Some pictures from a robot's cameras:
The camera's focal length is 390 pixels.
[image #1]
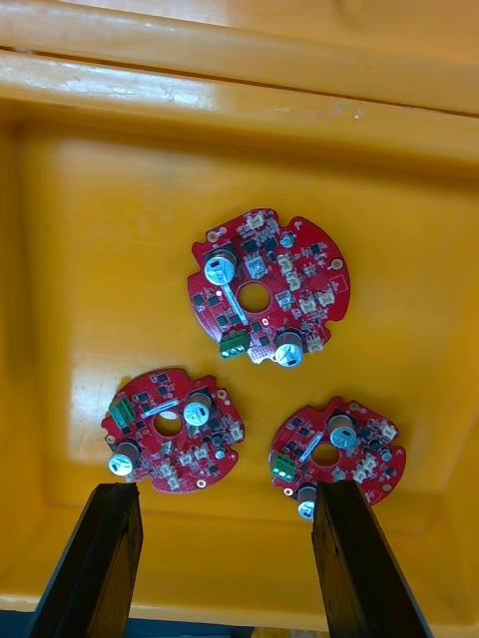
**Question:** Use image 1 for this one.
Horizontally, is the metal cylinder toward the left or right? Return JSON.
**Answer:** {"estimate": "left"}

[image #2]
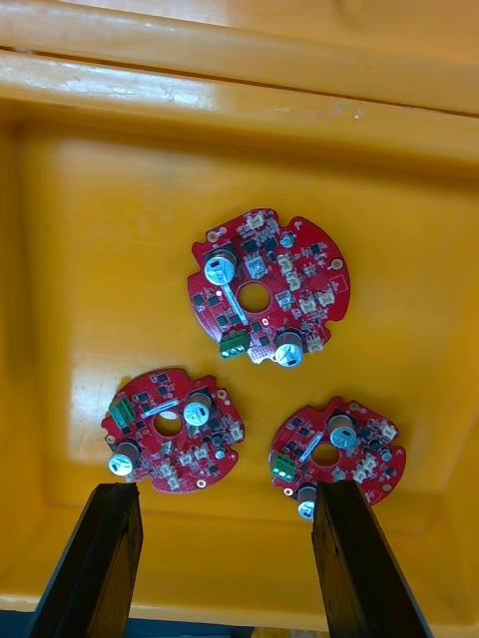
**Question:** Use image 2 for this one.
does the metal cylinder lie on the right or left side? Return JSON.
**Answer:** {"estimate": "left"}

